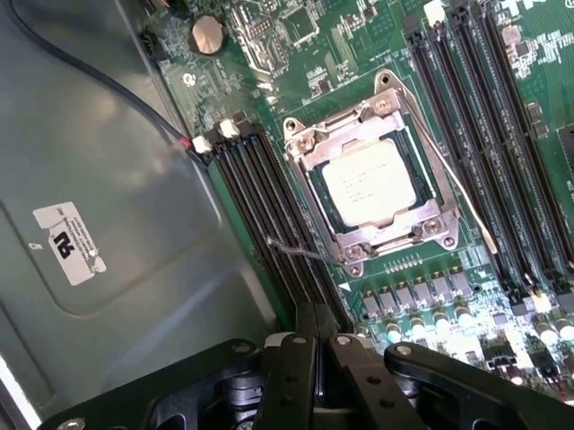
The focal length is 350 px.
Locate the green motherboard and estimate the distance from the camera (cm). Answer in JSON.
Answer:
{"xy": [296, 81], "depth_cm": 19.8}

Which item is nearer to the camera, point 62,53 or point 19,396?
point 19,396

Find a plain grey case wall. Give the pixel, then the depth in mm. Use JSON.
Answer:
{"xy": [107, 134], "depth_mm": 167}

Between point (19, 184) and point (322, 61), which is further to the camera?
point (322, 61)

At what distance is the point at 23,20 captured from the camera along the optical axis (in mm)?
144

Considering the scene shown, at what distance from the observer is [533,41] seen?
161mm

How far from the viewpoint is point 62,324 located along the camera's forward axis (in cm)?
11.9

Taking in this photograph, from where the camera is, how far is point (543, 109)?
167 millimetres

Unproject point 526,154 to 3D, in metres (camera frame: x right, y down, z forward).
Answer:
(0.118, -0.032, 0.172)

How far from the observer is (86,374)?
0.120m

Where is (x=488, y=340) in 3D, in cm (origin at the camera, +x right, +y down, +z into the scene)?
(11.9, 7.2, 20.5)

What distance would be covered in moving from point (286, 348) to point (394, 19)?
0.166 metres

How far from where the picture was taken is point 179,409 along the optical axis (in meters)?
0.083

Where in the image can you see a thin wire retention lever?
(466, 202)

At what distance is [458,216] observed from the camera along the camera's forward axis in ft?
0.609

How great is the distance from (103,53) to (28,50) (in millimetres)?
45

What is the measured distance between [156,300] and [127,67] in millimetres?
132

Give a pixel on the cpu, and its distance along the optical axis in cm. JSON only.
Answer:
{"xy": [369, 185], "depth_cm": 19.3}

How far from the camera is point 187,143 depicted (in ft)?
0.702

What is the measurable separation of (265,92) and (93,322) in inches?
5.79
